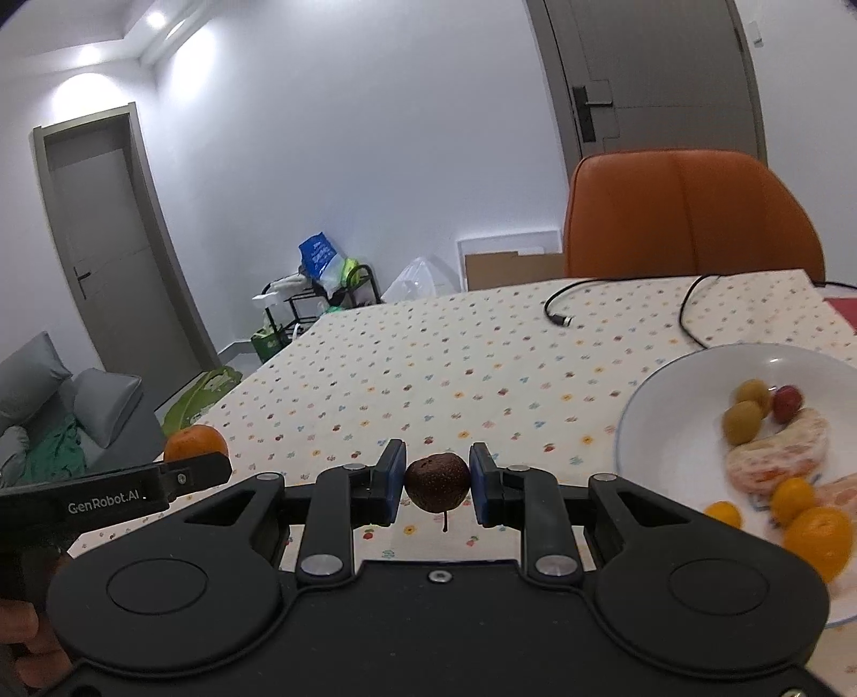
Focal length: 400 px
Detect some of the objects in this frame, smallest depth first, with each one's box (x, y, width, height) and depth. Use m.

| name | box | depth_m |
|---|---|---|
| orange fruit | [704, 501, 38, 28] | 0.143 |
| small yellow fruit | [722, 401, 40, 46] | 0.185 |
| small yellow fruit | [733, 379, 40, 39] | 0.194 |
| orange fruit | [164, 424, 65, 38] | 0.200 |
| white plate | [615, 344, 242, 282] | 0.203 |
| orange leather chair | [565, 150, 260, 132] | 0.523 |
| white plastic bag | [381, 257, 76, 45] | 1.668 |
| cardboard box | [464, 251, 101, 39] | 1.681 |

